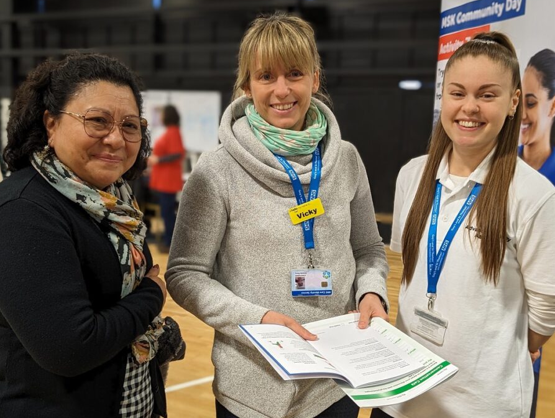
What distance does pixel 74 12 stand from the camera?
10.1 metres

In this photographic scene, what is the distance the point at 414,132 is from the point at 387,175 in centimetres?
239

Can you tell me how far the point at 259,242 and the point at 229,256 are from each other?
4.1 inches

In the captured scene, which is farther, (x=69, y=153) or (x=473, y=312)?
(x=473, y=312)

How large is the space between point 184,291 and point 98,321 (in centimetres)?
32

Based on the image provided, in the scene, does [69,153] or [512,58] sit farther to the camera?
[512,58]

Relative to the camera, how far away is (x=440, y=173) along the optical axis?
165 cm

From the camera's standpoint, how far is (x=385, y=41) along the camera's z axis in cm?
786

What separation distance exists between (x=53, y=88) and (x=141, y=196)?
21.1ft

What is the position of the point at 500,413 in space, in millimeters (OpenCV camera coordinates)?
(628, 576, 1496)

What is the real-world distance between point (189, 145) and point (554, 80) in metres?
7.80

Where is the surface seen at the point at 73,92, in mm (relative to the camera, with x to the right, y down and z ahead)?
(-460, -262, 1232)

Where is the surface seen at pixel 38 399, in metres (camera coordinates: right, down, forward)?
(-0.54, 0.43, 1.22)

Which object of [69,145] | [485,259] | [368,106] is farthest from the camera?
[368,106]

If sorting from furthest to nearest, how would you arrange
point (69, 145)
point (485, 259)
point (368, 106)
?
point (368, 106) → point (485, 259) → point (69, 145)

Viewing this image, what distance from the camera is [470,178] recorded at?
1546 mm

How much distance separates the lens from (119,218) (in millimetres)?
1292

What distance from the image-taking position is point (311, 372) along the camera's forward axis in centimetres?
118

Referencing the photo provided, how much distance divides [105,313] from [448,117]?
106cm

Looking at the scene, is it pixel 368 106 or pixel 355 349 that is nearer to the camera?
pixel 355 349

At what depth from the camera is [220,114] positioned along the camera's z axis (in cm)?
939

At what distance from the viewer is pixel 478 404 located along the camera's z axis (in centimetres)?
151

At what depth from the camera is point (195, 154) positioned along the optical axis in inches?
350
